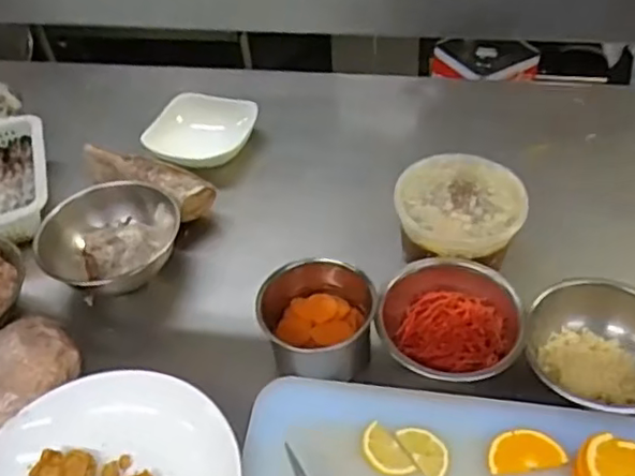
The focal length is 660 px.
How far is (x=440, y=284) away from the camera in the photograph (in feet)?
2.459

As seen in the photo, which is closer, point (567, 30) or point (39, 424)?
point (39, 424)

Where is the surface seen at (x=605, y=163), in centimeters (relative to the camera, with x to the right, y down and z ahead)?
(41.2, -10.7, 95.4)

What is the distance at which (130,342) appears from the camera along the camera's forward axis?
792 mm

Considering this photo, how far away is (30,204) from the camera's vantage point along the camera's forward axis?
875 mm

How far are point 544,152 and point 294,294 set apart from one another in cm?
47.5

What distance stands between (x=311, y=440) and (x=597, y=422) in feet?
0.870

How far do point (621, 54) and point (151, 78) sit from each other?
891mm

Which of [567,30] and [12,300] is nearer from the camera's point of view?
[12,300]

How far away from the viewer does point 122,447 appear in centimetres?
67.0

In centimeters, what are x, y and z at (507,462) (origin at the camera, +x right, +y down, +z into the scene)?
(17.1, 20.2, 59.8)

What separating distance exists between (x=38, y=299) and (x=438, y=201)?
0.488 metres

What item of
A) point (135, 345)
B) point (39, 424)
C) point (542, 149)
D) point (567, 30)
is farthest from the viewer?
point (567, 30)

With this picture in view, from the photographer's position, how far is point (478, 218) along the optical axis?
2.460 feet

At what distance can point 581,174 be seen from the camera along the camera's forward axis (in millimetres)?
954

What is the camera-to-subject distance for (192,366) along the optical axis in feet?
2.660

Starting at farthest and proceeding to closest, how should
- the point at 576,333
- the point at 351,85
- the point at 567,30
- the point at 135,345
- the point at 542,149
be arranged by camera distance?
the point at 567,30 → the point at 351,85 → the point at 542,149 → the point at 135,345 → the point at 576,333

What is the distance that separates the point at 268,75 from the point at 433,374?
2.707ft

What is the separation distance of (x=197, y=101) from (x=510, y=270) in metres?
0.540

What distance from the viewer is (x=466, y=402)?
2.144ft

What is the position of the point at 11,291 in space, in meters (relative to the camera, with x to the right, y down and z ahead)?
(-0.355, 0.062, 0.768)

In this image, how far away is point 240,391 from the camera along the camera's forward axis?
0.824 m

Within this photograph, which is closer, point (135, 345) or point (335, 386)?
point (335, 386)
